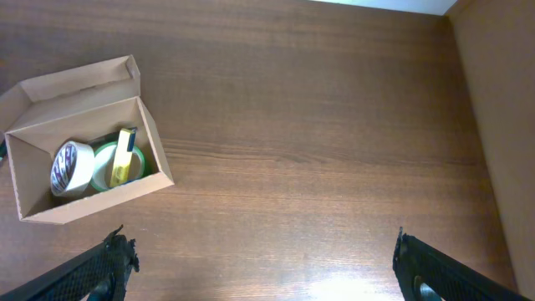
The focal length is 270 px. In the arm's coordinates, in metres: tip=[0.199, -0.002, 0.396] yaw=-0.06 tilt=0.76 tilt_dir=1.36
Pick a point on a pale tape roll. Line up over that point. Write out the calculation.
Pale tape roll: pixel (73, 166)
Where the gripper would land: (233, 242)
Error right in the picture ≈ -0.256 m
Error up in the picture ≈ 0.109 m
Picture right, in the arm's axes = (cos(yaw), sin(yaw)) = (cos(-0.06), sin(-0.06)) = (0.998, -0.060)
Picture up, in the arm's axes = (-sin(yaw), cos(yaw)) = (0.060, 0.998)
Move = error right × picture right + error up × picture up = -0.256 × (0.998, -0.060) + 0.109 × (0.060, 0.998) = (-0.249, 0.124) m
New position = tip + move = (0.199, -0.002) + (-0.249, 0.124) = (-0.050, 0.122) m
Distance to move = √((-0.249)² + 0.124²) = 0.278 m
Lined up before moving (within 0.02 m)? 0.278 ≥ 0.02, so no
